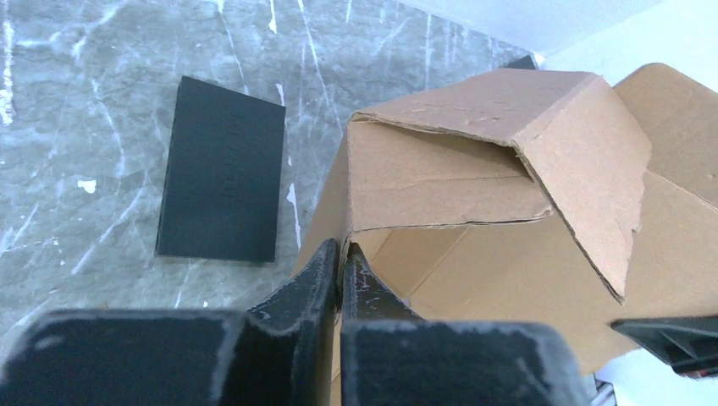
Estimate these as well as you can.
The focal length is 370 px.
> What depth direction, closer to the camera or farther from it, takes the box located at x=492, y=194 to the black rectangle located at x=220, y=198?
farther
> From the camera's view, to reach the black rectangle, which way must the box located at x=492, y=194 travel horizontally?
left
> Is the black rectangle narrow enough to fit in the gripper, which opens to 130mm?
yep
